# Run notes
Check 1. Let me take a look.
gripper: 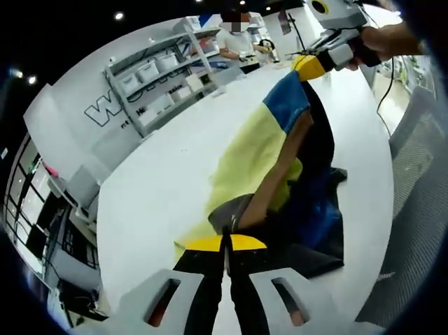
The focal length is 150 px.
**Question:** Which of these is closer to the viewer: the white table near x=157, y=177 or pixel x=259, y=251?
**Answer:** pixel x=259, y=251

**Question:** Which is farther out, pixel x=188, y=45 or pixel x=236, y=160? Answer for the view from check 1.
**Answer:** pixel x=188, y=45

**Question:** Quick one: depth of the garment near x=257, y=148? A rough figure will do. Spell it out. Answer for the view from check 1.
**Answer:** six inches

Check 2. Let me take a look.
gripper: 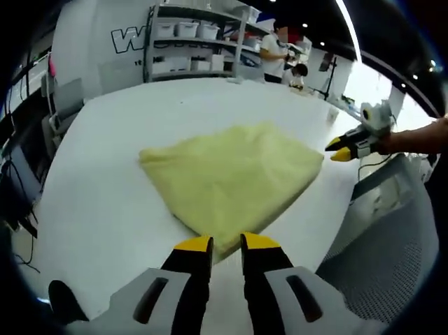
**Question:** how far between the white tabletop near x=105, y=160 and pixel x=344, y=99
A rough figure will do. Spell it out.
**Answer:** one hundred seventy-one inches

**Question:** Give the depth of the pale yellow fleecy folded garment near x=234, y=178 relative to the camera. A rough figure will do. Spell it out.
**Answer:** nine inches

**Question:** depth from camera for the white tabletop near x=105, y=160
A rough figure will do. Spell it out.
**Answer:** nine inches

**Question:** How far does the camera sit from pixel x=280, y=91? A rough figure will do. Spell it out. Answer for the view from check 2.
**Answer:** forty-one inches

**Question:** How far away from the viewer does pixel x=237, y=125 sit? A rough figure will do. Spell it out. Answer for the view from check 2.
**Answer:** sixteen inches

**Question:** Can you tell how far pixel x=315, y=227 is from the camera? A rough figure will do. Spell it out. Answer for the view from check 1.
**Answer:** six inches

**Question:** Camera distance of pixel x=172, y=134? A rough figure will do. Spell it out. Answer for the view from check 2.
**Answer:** thirteen inches

